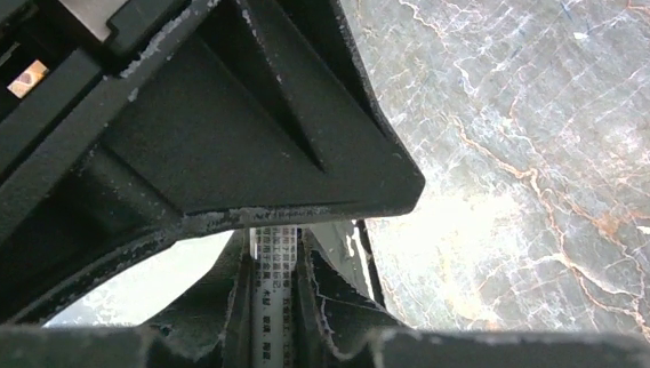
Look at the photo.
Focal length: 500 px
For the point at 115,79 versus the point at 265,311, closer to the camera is the point at 115,79.
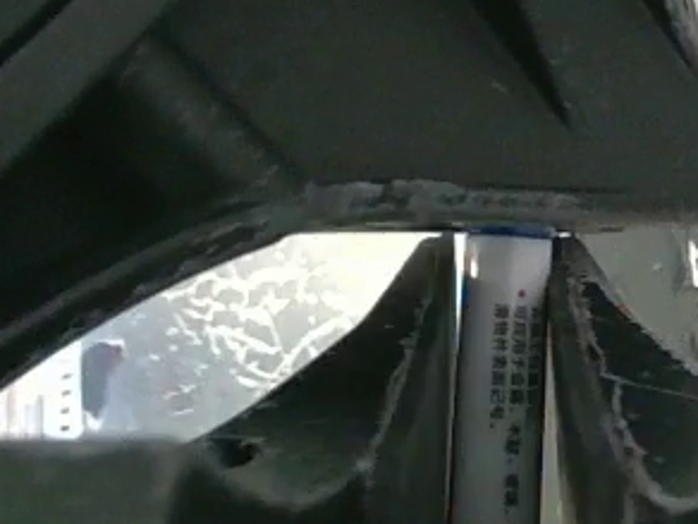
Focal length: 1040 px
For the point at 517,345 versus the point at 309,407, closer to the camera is the point at 309,407.
